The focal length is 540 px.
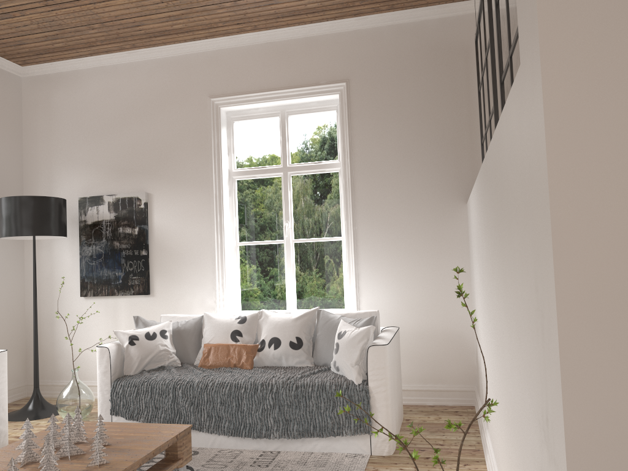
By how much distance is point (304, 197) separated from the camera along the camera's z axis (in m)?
4.72

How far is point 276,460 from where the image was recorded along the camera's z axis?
3128 mm

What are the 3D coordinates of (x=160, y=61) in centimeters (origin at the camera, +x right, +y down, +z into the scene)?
(-137, -156, 487)

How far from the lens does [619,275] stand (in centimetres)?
90

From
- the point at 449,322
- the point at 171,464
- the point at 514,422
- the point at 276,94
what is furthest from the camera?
the point at 276,94

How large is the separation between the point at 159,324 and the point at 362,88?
2.44 metres

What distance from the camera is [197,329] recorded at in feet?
13.1

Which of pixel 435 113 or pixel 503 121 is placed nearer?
pixel 503 121

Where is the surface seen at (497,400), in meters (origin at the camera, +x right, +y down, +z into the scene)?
(0.76, 0.68, 2.26)

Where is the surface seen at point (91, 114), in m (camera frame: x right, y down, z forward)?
(-2.06, -1.11, 5.02)

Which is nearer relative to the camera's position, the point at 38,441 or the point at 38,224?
the point at 38,441

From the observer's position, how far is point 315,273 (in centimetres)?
467

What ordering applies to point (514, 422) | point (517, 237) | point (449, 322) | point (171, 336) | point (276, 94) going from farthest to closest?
1. point (276, 94)
2. point (449, 322)
3. point (171, 336)
4. point (514, 422)
5. point (517, 237)

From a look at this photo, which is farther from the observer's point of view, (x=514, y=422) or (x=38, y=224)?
(x=38, y=224)

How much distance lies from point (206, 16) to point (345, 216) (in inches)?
75.4

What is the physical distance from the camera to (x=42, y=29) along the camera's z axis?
437cm

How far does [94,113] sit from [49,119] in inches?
18.9

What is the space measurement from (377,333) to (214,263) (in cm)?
162

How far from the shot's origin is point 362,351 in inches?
128

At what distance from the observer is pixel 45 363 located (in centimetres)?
503

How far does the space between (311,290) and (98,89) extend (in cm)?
270

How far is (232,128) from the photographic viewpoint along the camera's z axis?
4884mm

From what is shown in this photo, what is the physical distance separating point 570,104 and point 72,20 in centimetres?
429
